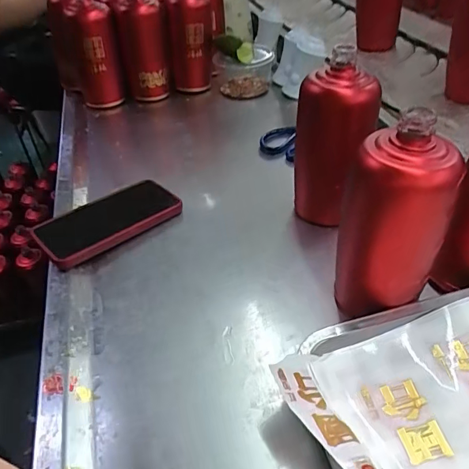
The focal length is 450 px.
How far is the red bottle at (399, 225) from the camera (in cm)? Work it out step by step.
Edges: (426, 108), (365, 315)
True size ≈ 18.4 cm
Apparent size = √((426 - 365)² + (315 - 108)²) = 216 px
Depth = focal length × true size / apparent size = 450 × 18.4 / 216 = 38.3 cm
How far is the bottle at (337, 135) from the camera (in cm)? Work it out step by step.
Edges: (347, 44), (321, 226)
True size ≈ 20.7 cm
Apparent size = √((347 - 321)² + (226 - 44)²) = 184 px
Depth = focal length × true size / apparent size = 450 × 20.7 / 184 = 50.6 cm
